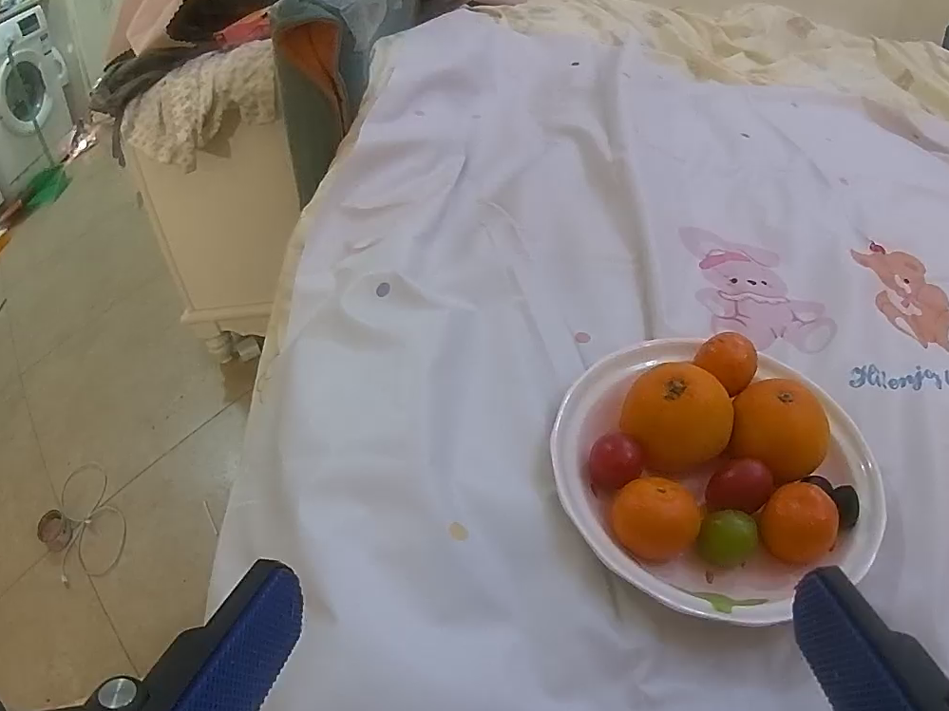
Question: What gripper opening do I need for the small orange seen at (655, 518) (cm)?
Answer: About 4.4 cm

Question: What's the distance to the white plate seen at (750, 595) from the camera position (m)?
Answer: About 0.275 m

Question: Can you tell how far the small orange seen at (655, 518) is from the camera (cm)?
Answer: About 27.7 cm

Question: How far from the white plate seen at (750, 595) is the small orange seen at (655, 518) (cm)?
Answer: About 6.7 cm

